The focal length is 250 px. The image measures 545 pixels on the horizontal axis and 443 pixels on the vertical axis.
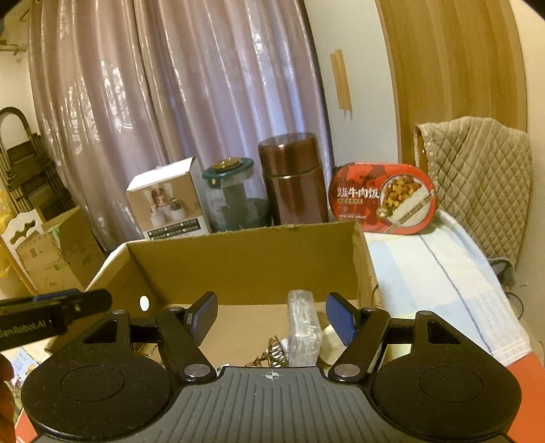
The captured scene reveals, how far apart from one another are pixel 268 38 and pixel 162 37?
0.551 meters

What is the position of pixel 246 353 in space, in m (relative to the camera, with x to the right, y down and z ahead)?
(-0.032, 0.149, 0.300)

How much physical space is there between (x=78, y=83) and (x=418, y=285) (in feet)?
6.104

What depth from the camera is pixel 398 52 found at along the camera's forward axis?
0.375 metres

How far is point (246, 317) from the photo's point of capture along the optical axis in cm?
35.1

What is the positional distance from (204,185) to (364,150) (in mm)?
541

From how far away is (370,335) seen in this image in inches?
2.89

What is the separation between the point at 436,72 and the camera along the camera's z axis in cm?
38.5

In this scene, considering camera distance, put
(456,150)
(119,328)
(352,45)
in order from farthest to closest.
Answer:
(352,45) > (456,150) > (119,328)

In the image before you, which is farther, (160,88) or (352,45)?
(160,88)

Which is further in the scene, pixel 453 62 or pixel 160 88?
pixel 160 88

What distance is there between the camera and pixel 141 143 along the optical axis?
126.6 centimetres

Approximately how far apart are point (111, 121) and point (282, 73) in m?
1.011

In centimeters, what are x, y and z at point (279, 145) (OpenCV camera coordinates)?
(1.4, -15.2, 41.2)

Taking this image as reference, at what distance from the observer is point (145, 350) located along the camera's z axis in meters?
0.305

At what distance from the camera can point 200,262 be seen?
1.106ft

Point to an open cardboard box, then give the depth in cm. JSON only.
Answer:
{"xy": [238, 259], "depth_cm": 32.4}

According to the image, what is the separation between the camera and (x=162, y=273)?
14.27 inches
